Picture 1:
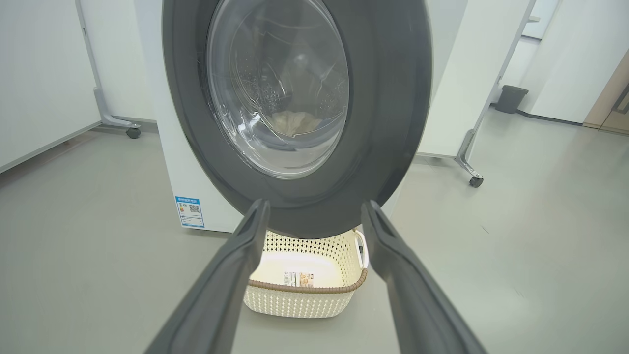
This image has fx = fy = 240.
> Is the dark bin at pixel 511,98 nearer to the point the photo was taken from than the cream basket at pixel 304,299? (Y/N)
N
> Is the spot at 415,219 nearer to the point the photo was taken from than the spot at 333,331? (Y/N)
N
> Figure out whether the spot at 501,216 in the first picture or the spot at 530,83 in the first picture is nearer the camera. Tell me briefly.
Looks like the spot at 501,216 in the first picture.
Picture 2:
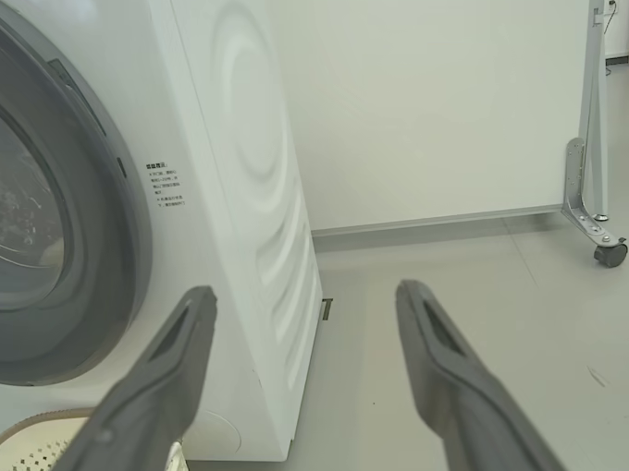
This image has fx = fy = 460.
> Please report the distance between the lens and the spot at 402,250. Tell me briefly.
3.9 ft.
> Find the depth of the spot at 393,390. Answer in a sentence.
I'd estimate 2.5 ft.
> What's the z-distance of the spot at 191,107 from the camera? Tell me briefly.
1.4 ft or so.
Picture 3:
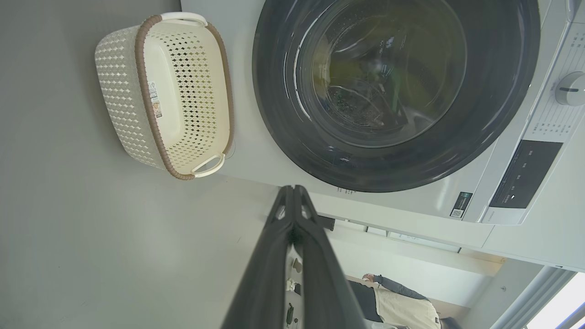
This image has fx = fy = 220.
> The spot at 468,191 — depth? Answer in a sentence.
The spot at 468,191 sits about 1.5 ft away.
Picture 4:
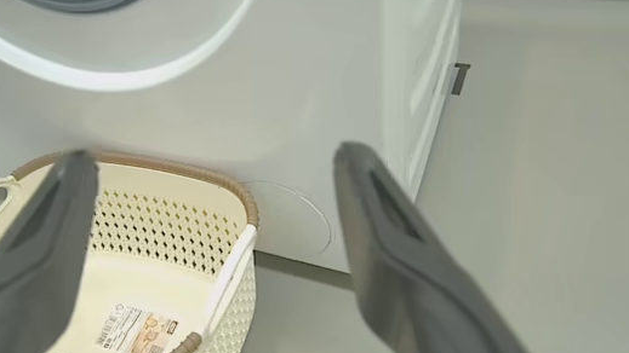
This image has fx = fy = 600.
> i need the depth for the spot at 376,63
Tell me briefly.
1.4 ft.
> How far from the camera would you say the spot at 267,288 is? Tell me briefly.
Depth: 2.1 ft.
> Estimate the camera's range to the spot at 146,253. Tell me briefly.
Somewhere near 2.2 ft.
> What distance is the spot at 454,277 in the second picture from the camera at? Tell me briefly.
Roughly 3.4 ft from the viewpoint.
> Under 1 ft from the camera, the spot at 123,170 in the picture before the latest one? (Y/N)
N
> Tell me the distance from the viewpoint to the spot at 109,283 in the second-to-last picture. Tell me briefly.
Estimated at 1.5 ft.
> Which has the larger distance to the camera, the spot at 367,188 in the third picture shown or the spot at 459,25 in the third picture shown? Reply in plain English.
Looks like the spot at 367,188 in the third picture shown.
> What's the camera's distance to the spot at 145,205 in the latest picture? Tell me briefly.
Roughly 2.1 ft from the viewpoint.
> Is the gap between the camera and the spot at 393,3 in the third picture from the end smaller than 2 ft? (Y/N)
N
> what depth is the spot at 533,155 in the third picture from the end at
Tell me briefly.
Close to 3.5 ft.
